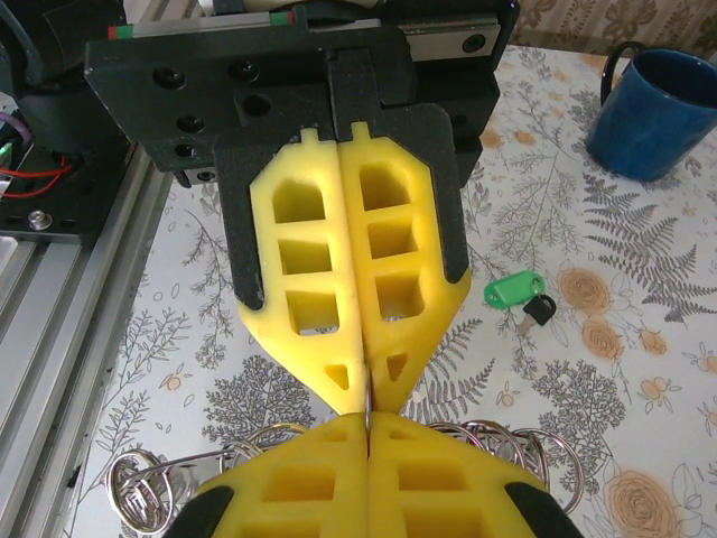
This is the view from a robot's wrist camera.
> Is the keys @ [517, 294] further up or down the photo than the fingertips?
Up.
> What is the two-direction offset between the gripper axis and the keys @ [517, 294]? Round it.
0.11 m to the right, 0.08 m down.
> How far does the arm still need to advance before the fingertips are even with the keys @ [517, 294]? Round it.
0.21 m.
